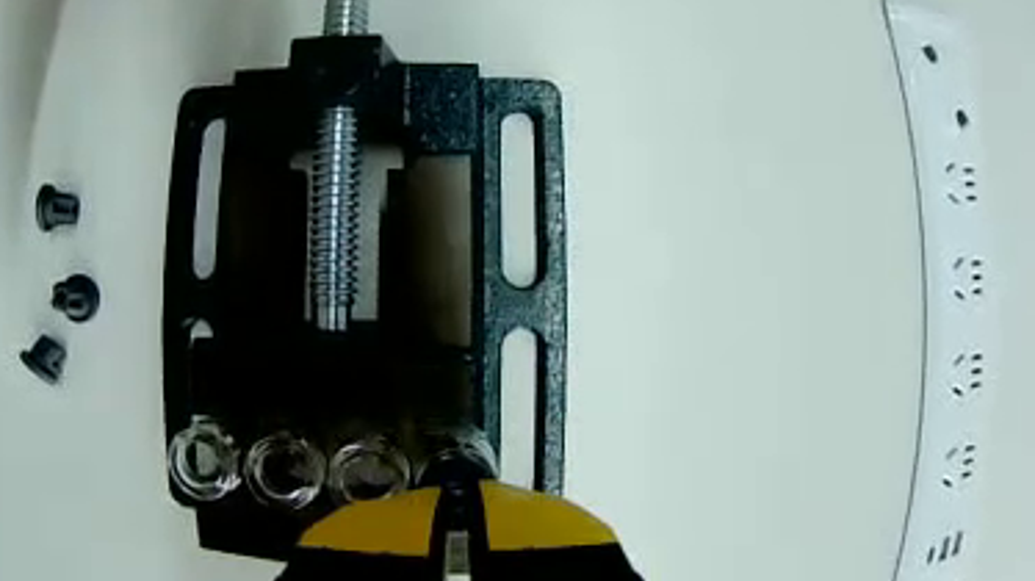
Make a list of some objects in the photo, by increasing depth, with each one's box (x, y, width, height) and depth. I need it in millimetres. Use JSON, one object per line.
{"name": "silver metal ring", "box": [329, 434, 83, 70], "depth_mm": 136}
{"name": "silver metal ring", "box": [244, 432, 83, 80], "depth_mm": 136}
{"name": "silver metal ring", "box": [169, 421, 72, 83], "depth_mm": 137}
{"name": "small black screw", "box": [19, 335, 47, 50], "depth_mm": 179}
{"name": "small black screw", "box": [50, 274, 50, 50], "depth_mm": 184}
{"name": "small black screw", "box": [36, 183, 44, 49], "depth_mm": 188}

